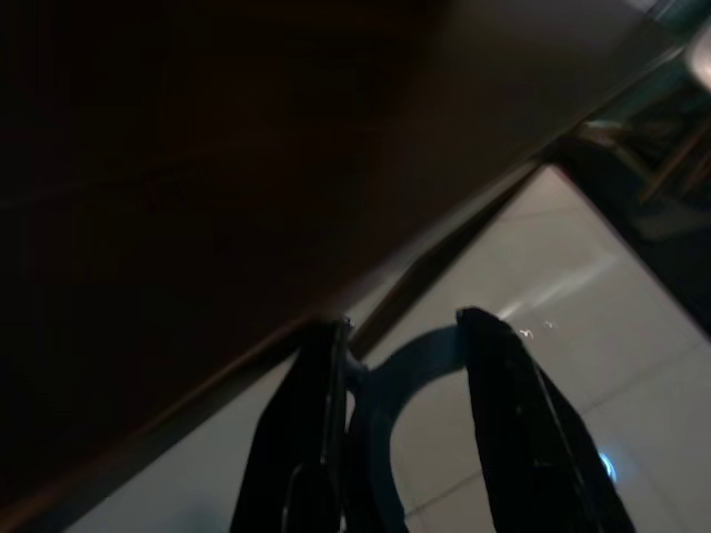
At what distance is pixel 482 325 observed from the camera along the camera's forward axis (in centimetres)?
10.1

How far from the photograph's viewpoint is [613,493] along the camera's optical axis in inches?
2.59

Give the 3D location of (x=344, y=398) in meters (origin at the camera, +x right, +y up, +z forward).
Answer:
(-0.003, -0.024, 0.083)

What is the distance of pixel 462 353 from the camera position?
10.6 cm

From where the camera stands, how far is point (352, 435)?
3.60 inches

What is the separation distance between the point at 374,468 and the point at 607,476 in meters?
0.040

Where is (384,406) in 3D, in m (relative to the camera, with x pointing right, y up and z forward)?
(0.005, -0.031, 0.098)

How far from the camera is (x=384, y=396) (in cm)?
9.9

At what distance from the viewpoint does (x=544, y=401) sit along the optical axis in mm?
78

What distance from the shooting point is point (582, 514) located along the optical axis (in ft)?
0.209

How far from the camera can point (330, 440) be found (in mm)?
72

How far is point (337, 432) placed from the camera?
7.5 centimetres

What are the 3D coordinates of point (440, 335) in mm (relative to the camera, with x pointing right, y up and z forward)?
(19, -17, 110)
